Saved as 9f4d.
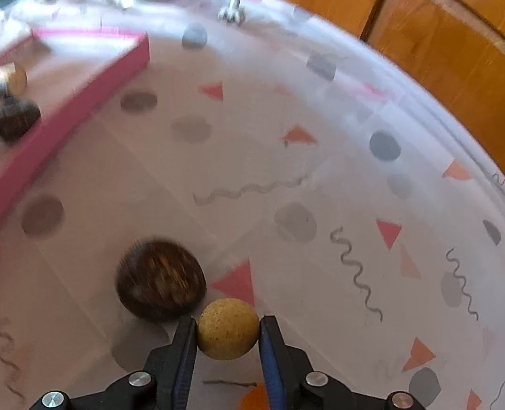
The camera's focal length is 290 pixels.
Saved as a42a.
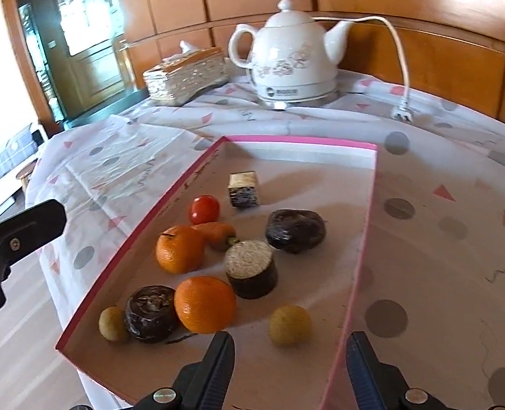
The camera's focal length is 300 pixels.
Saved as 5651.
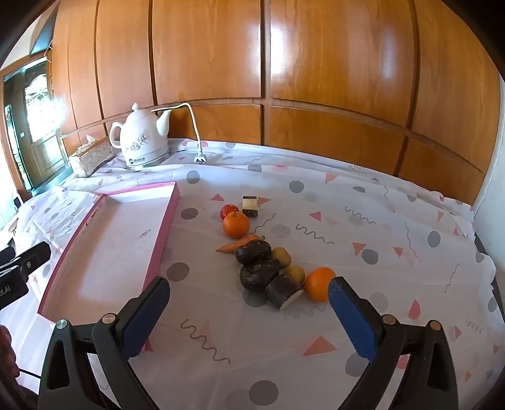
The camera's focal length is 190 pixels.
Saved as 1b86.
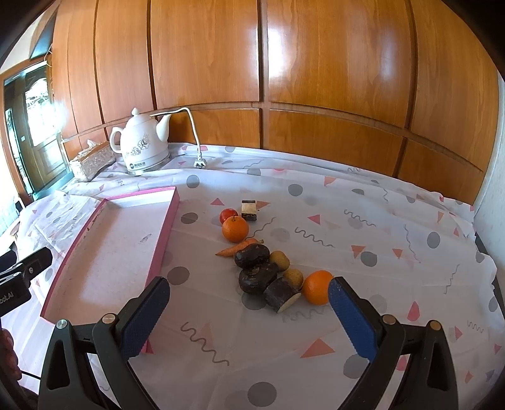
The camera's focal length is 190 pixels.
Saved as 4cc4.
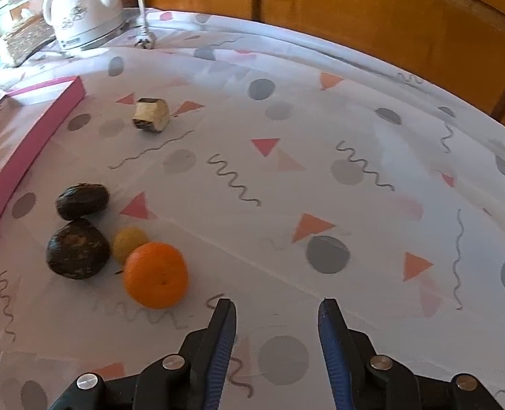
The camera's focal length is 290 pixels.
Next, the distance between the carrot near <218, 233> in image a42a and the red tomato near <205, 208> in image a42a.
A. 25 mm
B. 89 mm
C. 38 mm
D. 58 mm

C

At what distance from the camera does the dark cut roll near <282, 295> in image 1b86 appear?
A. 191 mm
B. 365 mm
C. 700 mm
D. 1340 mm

A

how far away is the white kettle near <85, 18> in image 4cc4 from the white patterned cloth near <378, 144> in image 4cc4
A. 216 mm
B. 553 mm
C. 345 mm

B

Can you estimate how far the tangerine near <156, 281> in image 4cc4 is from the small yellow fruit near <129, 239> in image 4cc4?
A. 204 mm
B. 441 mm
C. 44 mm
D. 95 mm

C

